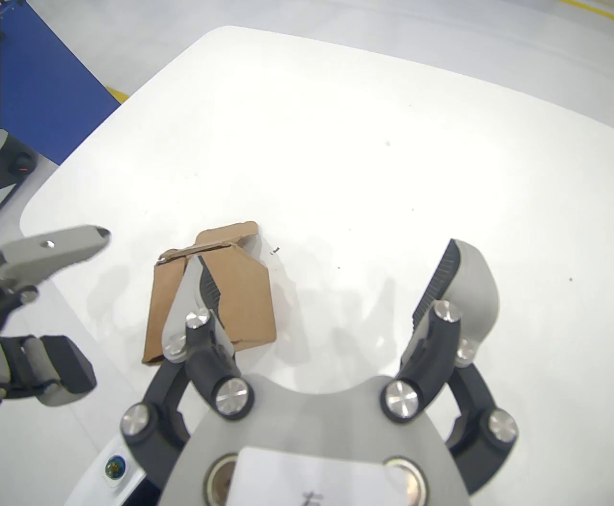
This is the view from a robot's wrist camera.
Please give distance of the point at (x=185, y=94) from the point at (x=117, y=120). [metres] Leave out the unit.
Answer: 0.149
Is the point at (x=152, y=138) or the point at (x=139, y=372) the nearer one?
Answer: point at (x=139, y=372)
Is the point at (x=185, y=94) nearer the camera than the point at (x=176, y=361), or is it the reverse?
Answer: point at (x=176, y=361)
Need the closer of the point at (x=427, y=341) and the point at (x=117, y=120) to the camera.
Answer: point at (x=427, y=341)
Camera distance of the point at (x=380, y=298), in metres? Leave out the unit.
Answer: 0.238
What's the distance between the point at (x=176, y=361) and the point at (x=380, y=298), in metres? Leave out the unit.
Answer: 0.199
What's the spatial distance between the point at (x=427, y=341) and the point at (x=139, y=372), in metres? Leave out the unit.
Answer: 0.301
